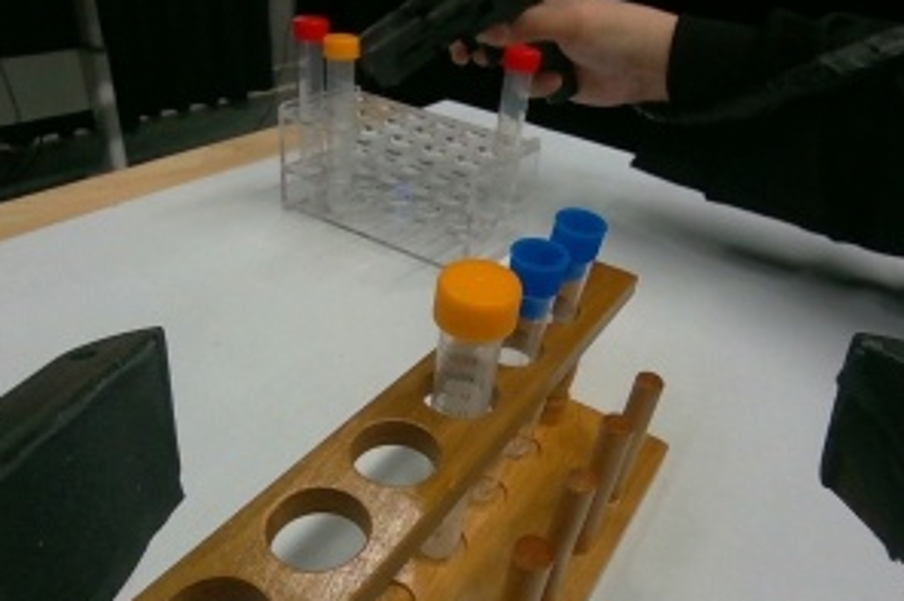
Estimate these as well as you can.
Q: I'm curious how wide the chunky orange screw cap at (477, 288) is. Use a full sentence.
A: The chunky orange screw cap at (477, 288) measures 2.0 centimeters across.
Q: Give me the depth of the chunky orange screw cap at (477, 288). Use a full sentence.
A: Looking through the camera, the chunky orange screw cap at (477, 288) is about 15.7 centimeters away.
